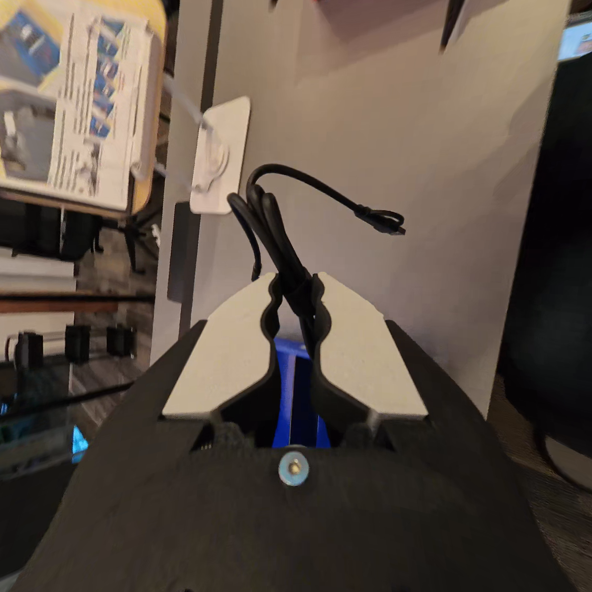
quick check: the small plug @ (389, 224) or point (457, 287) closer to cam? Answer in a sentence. In the comparison between the small plug @ (389, 224) and point (457, 287), the closer to the camera is the small plug @ (389, 224).
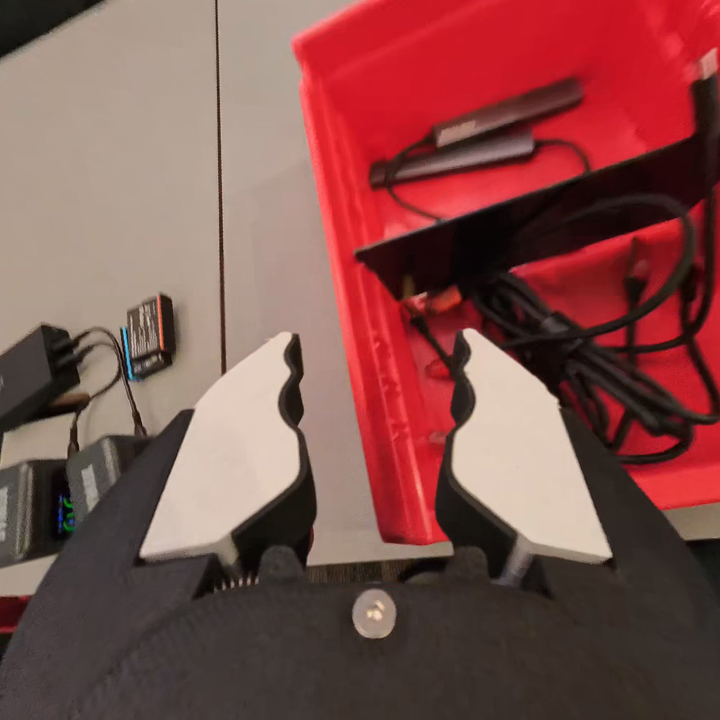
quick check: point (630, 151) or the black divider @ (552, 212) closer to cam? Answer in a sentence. In the comparison between point (630, 151) and the black divider @ (552, 212), the closer to the camera is the black divider @ (552, 212).
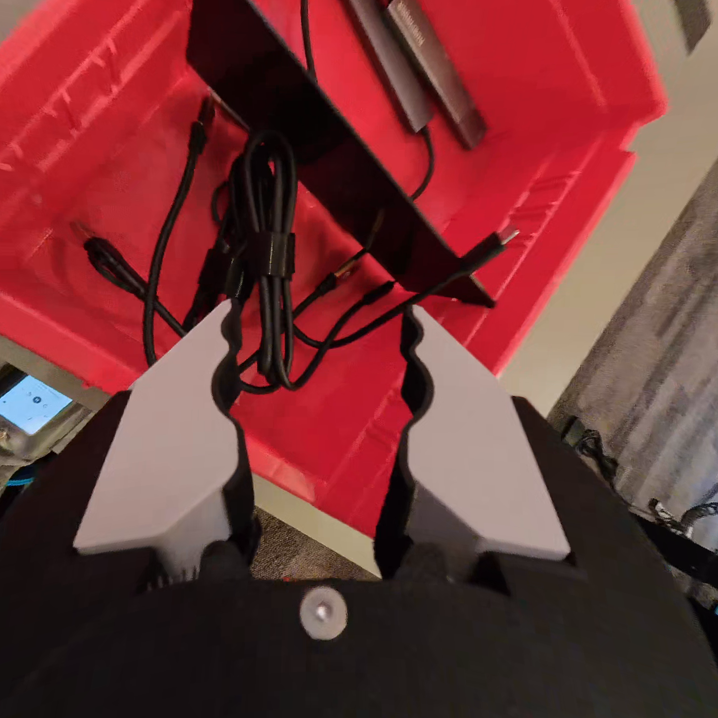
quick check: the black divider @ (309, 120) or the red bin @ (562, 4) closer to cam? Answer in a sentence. In the comparison between the black divider @ (309, 120) and the red bin @ (562, 4), the closer to the camera is the black divider.
